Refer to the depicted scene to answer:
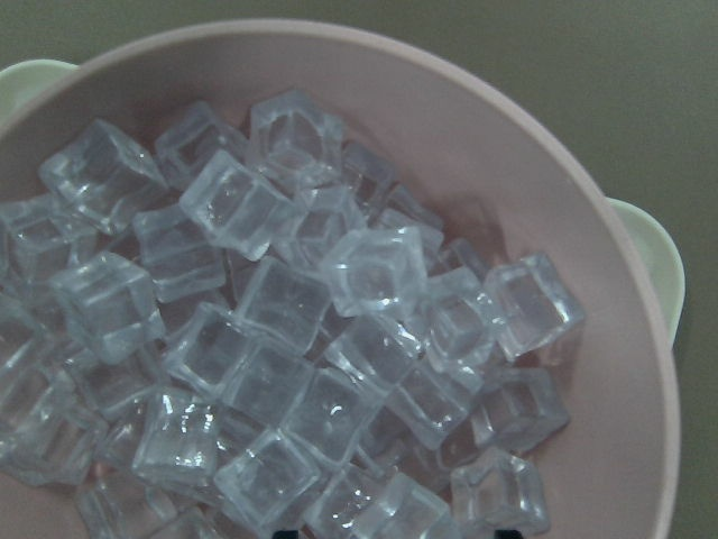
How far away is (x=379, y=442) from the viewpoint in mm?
172

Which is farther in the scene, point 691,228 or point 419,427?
point 691,228

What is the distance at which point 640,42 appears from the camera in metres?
0.224

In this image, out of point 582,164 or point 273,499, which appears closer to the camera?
point 273,499

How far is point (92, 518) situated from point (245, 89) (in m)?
0.147

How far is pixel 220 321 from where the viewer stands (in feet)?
0.524

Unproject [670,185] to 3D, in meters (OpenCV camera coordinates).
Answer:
(0.133, -0.037, 0.223)

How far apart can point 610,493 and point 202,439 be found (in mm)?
120

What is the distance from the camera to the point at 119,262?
15.2cm

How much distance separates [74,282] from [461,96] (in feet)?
0.385

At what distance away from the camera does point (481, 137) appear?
14.3 cm

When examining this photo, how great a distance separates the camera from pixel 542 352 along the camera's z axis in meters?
0.168

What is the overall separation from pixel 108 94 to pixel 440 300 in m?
0.109

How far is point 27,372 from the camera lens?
15.0 cm

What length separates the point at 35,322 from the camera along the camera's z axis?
15.0 centimetres

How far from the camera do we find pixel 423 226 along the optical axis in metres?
0.173

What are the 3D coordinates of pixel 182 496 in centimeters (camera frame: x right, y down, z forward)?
(-5.8, 7.3, 17.0)

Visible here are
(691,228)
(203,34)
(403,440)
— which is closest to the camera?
(203,34)

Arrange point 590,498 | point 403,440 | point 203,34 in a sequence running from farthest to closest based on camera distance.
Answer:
point 403,440 → point 590,498 → point 203,34

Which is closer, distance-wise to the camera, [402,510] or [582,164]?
[402,510]

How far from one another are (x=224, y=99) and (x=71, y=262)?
0.210ft

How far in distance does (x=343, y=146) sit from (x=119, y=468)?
126 mm

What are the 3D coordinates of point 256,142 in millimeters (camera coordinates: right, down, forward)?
(-31, -39, 156)
